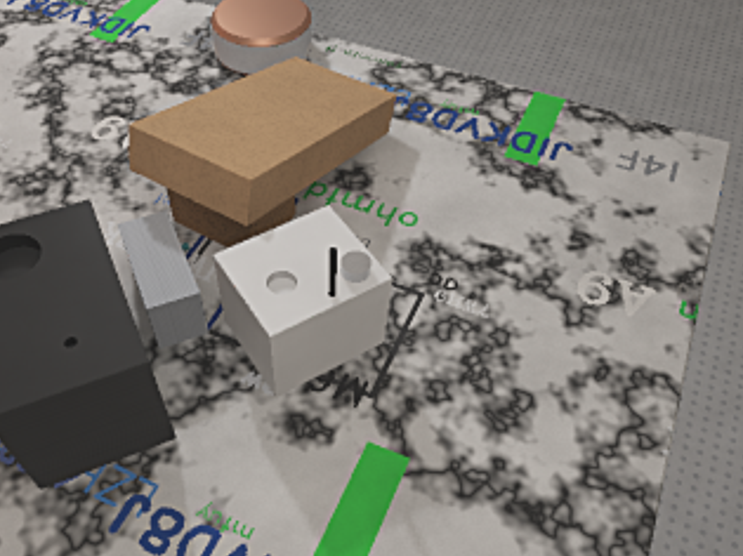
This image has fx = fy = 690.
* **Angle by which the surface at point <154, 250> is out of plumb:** 90 deg
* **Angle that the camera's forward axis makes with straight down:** 41 deg
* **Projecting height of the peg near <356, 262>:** 0.3 inches
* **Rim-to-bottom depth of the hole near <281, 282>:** 0.2 inches
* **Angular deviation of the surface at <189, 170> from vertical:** 16 deg
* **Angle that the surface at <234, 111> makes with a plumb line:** 74 deg
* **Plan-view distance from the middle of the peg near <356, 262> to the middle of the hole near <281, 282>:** 1.6 inches
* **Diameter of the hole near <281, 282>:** 0.7 inches
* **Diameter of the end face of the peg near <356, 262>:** 0.7 inches
